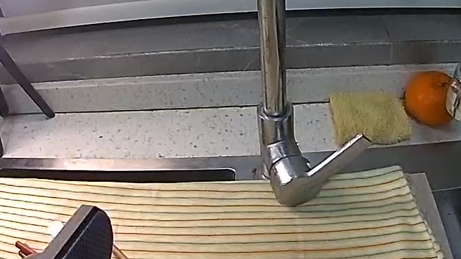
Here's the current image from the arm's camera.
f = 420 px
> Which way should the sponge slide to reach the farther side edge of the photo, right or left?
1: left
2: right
1
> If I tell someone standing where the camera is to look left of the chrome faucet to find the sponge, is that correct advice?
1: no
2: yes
1
